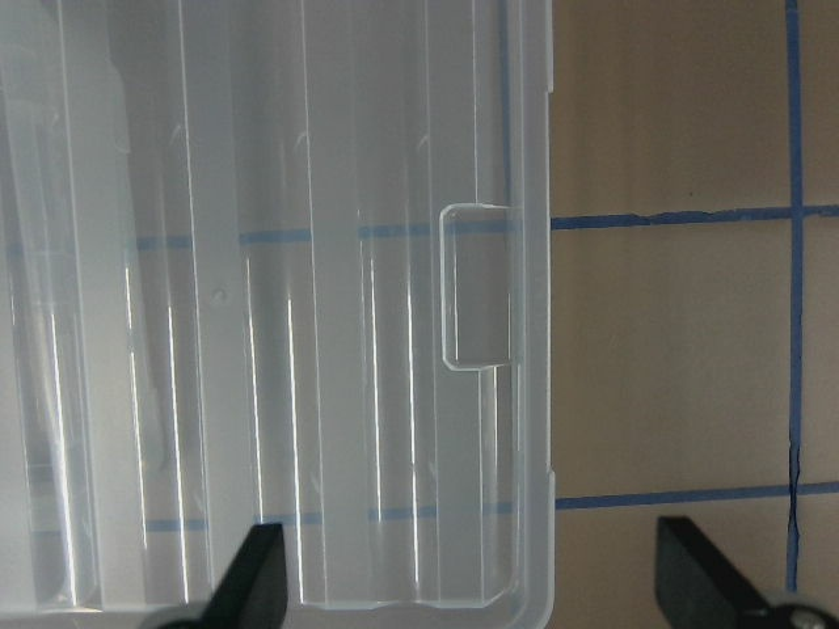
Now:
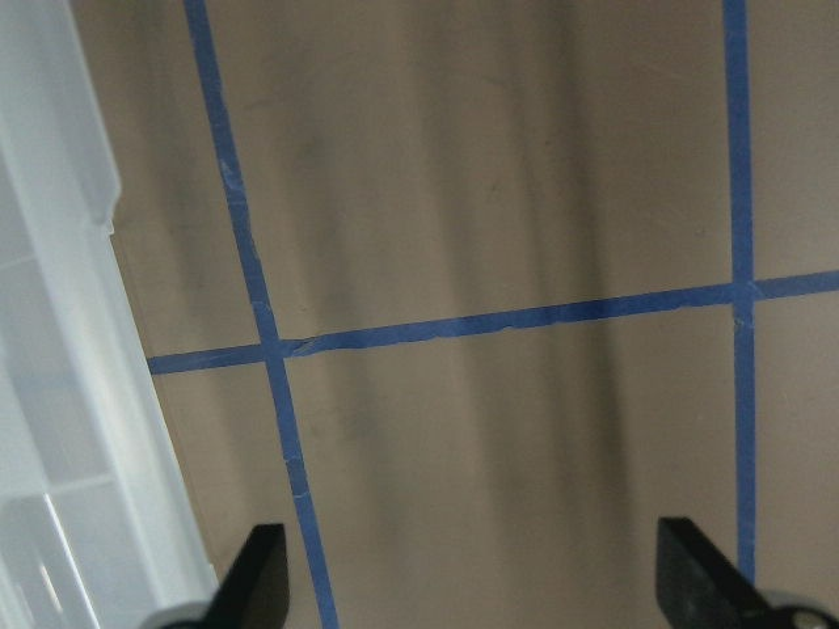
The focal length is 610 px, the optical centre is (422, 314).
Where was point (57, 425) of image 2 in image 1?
[64, 274]
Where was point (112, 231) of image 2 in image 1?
[125, 151]
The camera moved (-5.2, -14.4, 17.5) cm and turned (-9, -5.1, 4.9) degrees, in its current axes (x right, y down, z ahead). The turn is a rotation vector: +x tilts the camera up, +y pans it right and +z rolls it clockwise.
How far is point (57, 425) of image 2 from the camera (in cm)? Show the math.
In image 1: (64, 274)
Lens distortion: small
Without the rotation = (64, 274) rotated by (9, 5.1, -4.9) degrees = (122, 208)
Disparity in y = 208 - 425 = -217 px
Pixels from centre = 208 - 314 = -106 px
Depth = (focal length * move down - pixels from centre * move ahead) / disparity = (610 * (-14.4) - (-106) * 17.5) / (-217) = (-8784 - (-1855)) / (-217) = -6929 / (-217) = 31.9 cm
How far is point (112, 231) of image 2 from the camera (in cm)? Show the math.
In image 1: (125, 151)
Lens distortion: small
Without the rotation = (125, 151) rotated by (9, 5.1, -4.9) degrees = (159, 77)
Disparity in y = 77 - 231 = -154 px
Pixels from centre = 77 - 314 = -237 px
Depth = (focal length * move down - pixels from centre * move ahead) / disparity = (610 * (-14.4) - (-237) * 17.5) / (-154) = (-8784 - (-4147.5)) / (-154) = -4636.5 / (-154) = 30.1 cm
